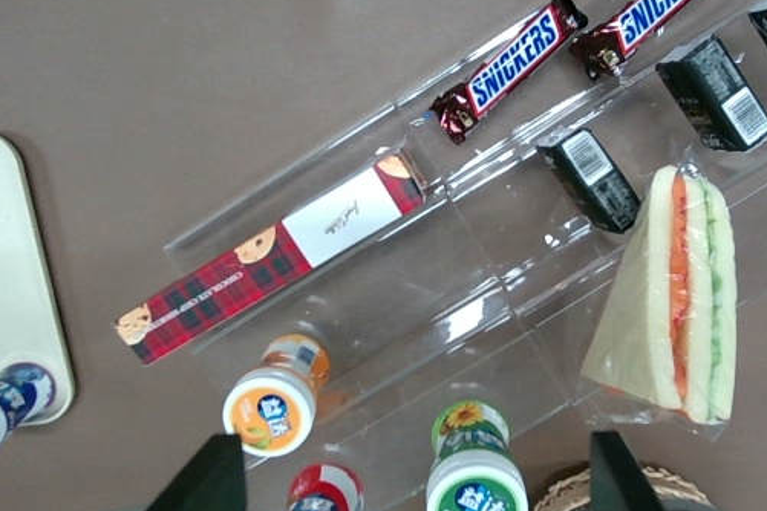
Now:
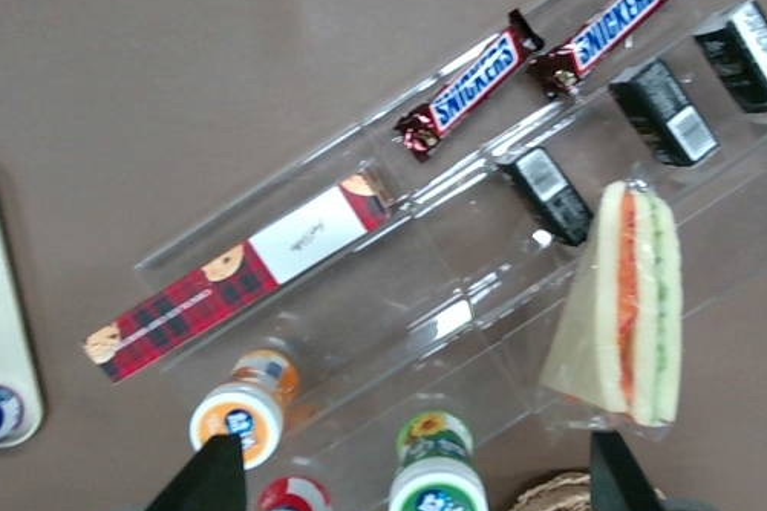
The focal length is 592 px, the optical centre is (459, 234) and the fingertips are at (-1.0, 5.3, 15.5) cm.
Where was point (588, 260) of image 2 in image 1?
[636, 248]
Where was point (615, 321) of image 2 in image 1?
[667, 312]
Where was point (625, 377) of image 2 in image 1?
[678, 371]
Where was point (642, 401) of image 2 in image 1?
[696, 398]
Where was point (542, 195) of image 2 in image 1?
[587, 179]
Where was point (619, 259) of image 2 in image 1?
[670, 247]
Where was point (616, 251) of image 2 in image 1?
[667, 239]
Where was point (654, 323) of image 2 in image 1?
[708, 315]
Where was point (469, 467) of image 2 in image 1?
[508, 460]
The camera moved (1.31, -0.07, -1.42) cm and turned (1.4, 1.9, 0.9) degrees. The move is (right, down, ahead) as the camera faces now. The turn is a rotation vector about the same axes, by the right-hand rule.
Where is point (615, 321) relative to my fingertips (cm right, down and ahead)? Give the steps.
Match in image 1: (667, 312)
Lens distortion: small
With the camera's turn undone = (667, 312) rotated by (-1.4, -1.9, -0.9) degrees = (647, 323)
Parallax in x = 647 - 615 = 32 px
Pixels from centre = 647 - 459 = 188 px
Depth = (focal length * move right - pixels from centre * move ahead) / parallax = (592 * 1.31 - 188 * (-1.42)) / 32 = (775.52 - (-266.96)) / 32 = 1042.48 / 32 = 32.6 cm
Right of the camera = (x - centre x) * depth / focal length = (615 - 459) * 32.6 / 592 = 8.6 cm
Down from the camera = (y - centre y) * depth / focal length = (321 - 234) * 32.6 / 592 = 4.8 cm
Offset = (right, down, depth) - fingertips = (8.6, 4.8, 32.6) - (-1.0, 5.3, 15.5) = (9.6, -0.5, 17.1) cm
Between the fingers? no
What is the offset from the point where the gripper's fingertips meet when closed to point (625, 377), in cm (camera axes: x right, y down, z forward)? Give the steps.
Match in image 1: (678, 371)
Lens distortion: small
With the camera's turn undone = (678, 371) rotated by (-1.4, -1.9, -0.9) degrees = (659, 381)
Parallax in x = 659 - 625 = 34 px
Pixels from centre = 659 - 459 = 200 px
Depth = (focal length * move right - pixels from centre * move ahead) / parallax = (592 * 1.31 - 200 * (-1.42)) / 34 = (775.52 - (-284)) / 34 = 1059.52 / 34 = 31.2 cm
Right of the camera = (x - centre x) * depth / focal length = (625 - 459) * 31.2 / 592 = 8.7 cm
Down from the camera = (y - centre y) * depth / focal length = (377 - 234) * 31.2 / 592 = 7.5 cm
Offset = (right, down, depth) - fingertips = (8.7, 7.5, 31.2) - (-1.0, 5.3, 15.5) = (9.7, 2.2, 15.7) cm
Between the fingers? no
